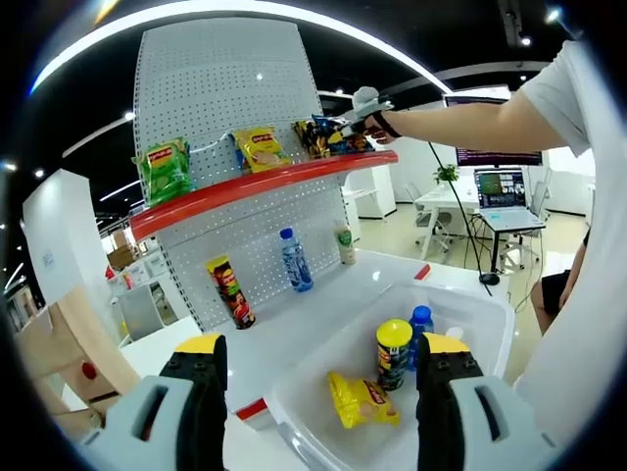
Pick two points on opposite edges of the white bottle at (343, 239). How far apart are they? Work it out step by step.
Physical size ≈ 16.9 cm
Edges: (339, 220), (350, 264)
Apparent size = √((350 − 339)² + (264 − 220)²) = 45 px
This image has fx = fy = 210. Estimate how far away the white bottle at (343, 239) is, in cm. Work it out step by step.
Distance = focal length × physical size ÷ apparent size = 210 × 16.9 ÷ 45 = 78.9 cm
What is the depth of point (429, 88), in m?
3.23
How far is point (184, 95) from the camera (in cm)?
43.4
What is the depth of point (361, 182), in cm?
434.6
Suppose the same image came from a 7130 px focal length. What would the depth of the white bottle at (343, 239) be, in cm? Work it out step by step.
Distance = focal length × physical size ÷ apparent size = 7130 × 16.9 ÷ 45 = 2677.7 cm
